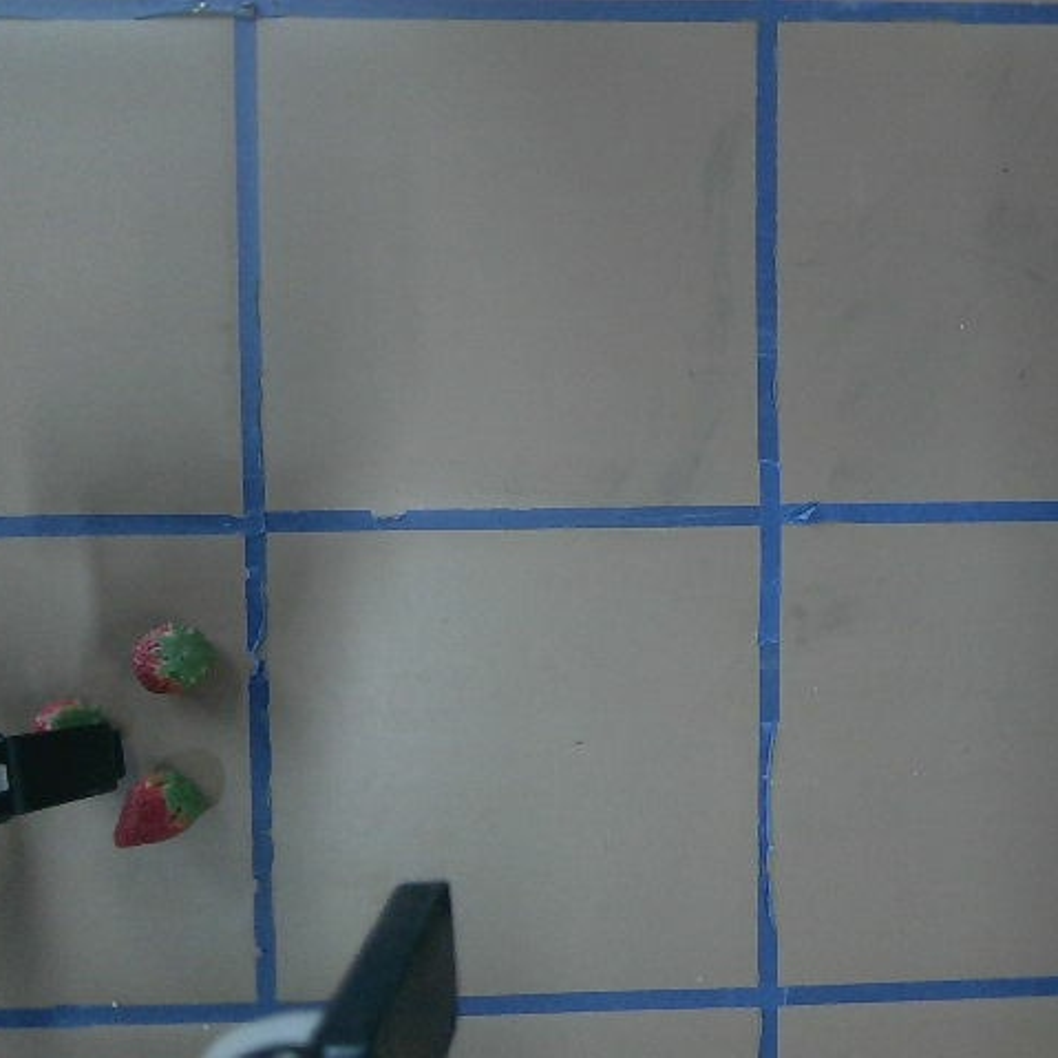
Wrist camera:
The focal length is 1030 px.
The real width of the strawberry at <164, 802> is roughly 27 millimeters.
